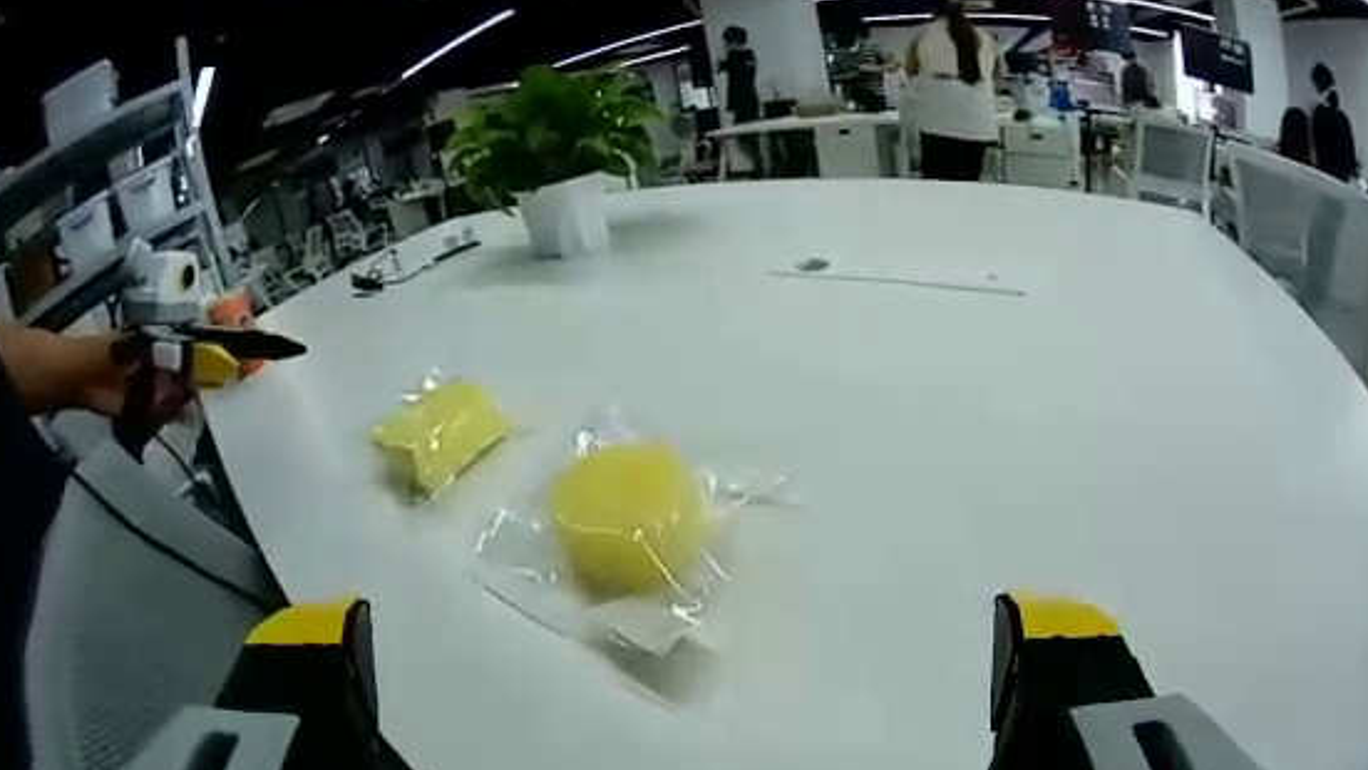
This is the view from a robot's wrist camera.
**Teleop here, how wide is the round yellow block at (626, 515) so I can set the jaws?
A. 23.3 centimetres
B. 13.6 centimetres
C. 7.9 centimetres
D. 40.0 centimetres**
C

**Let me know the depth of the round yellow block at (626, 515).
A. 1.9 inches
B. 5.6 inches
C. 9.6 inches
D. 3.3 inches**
C

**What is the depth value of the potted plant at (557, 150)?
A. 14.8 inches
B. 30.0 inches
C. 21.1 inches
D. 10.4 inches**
B

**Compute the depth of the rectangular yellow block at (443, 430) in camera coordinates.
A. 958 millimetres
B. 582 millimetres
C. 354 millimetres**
C

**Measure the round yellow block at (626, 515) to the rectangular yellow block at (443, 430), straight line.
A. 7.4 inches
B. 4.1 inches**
A

